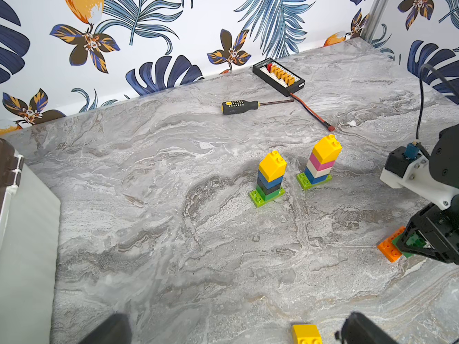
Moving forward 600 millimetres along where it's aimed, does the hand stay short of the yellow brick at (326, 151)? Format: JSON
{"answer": false}
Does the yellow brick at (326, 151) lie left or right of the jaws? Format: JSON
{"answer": "right"}
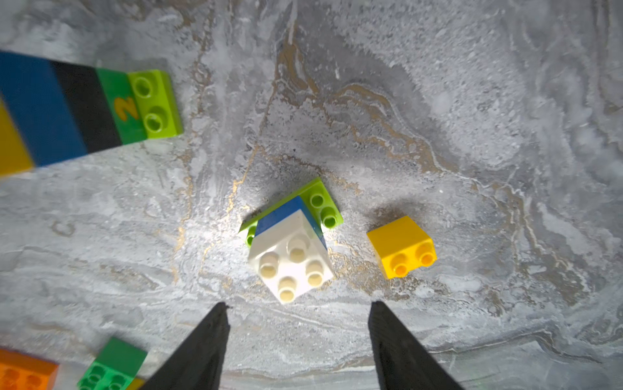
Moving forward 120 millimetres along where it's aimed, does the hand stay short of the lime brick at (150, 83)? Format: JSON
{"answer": false}
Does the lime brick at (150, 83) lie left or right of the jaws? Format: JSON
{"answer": "left"}
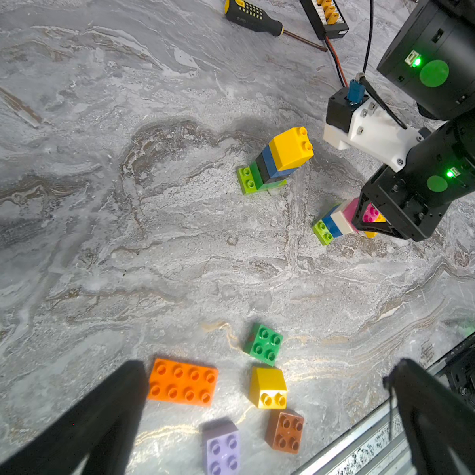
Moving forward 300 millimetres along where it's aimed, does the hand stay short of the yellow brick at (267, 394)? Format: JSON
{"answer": false}
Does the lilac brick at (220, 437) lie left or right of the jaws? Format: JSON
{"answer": "left"}
